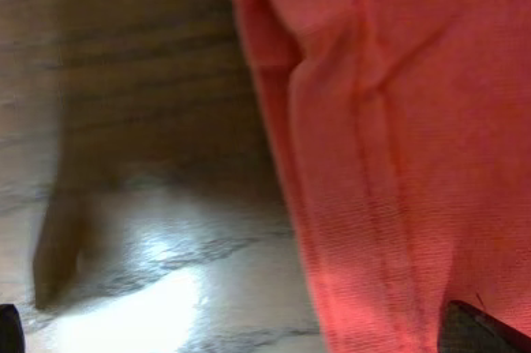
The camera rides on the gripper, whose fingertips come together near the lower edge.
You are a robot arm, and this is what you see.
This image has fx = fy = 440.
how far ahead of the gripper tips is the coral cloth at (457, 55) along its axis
about 1.1 cm
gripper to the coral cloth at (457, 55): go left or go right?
right
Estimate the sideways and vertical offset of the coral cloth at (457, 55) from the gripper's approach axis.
4.2 cm to the right, 5.8 cm up
